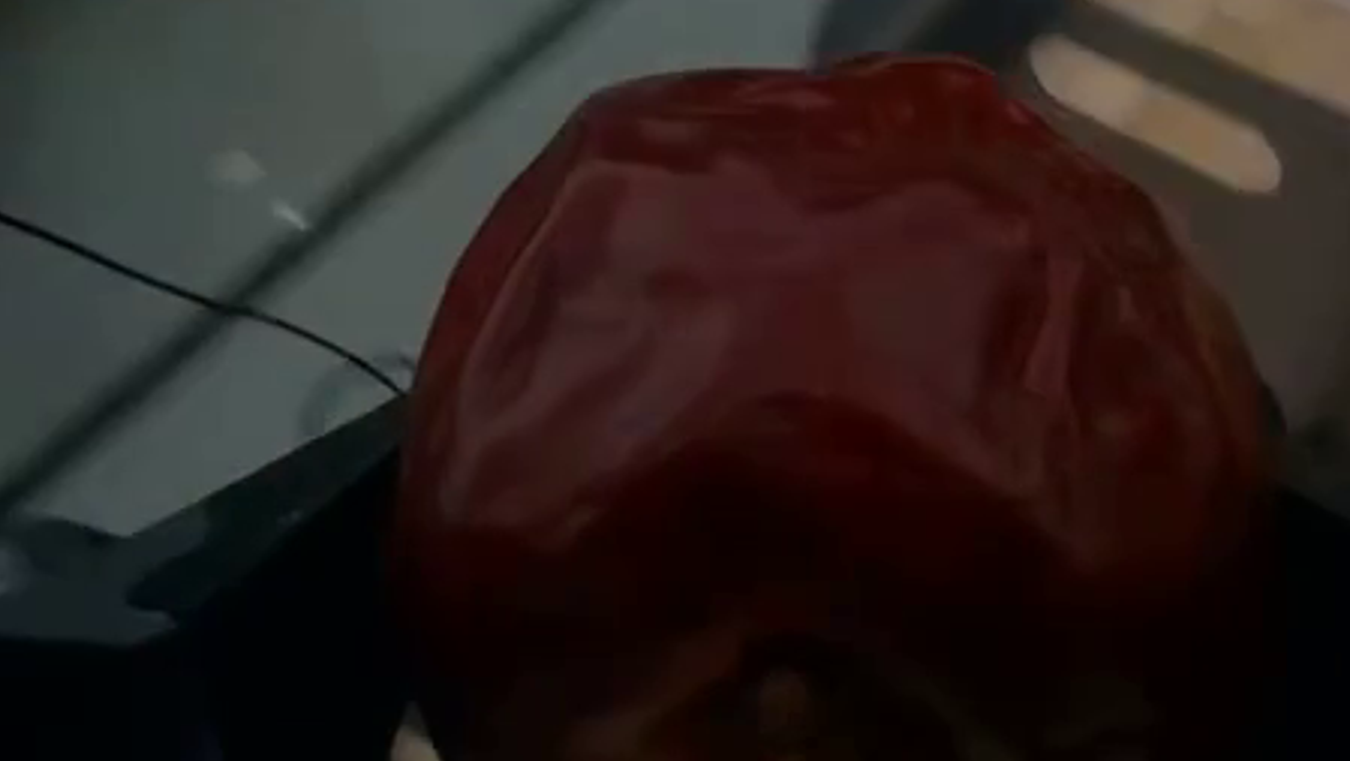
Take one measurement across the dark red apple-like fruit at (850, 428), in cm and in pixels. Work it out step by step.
True size ~ 6.9 cm
Endpoints: (413, 428), (1264, 428)
Size in pixels = 1264 - 413 = 851 px
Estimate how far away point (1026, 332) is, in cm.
7.1
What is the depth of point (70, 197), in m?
1.662
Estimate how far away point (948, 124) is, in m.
0.082
